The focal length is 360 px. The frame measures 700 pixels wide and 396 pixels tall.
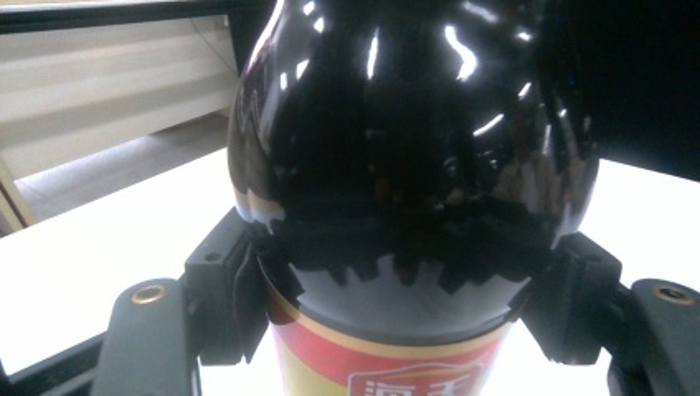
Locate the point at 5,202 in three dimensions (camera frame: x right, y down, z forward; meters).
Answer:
(-0.992, 0.011, 1.026)

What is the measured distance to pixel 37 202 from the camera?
1208 mm

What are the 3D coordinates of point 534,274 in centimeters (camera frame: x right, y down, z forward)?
(3.4, 1.4, 6.7)

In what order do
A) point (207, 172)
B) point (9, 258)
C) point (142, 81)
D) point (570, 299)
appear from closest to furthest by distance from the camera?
point (570, 299) → point (9, 258) → point (207, 172) → point (142, 81)

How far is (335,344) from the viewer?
7.3cm

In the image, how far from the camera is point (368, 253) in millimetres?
58

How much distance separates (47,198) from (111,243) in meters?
1.291

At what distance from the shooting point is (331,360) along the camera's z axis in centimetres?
7.6

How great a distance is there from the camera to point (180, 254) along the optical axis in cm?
26.1

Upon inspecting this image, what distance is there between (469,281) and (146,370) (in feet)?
0.168

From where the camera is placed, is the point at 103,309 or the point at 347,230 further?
the point at 103,309

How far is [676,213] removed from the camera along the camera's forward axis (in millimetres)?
331

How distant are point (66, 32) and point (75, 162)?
1.876 ft

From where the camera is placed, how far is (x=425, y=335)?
6.7cm

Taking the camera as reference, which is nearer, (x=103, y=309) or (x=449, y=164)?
(x=449, y=164)

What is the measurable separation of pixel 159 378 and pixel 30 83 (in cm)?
139.2

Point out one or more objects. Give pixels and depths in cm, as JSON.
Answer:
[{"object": "glossy bottle", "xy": [413, 149], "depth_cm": 5.1}]

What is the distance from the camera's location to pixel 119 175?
1.393 meters
